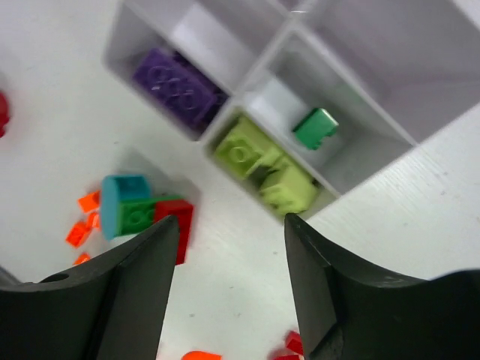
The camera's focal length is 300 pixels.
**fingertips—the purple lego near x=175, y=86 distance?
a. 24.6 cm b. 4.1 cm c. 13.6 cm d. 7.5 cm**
c. 13.6 cm

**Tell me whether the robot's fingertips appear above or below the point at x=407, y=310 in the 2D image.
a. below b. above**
b. above

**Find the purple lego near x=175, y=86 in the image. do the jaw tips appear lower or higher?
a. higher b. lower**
b. lower

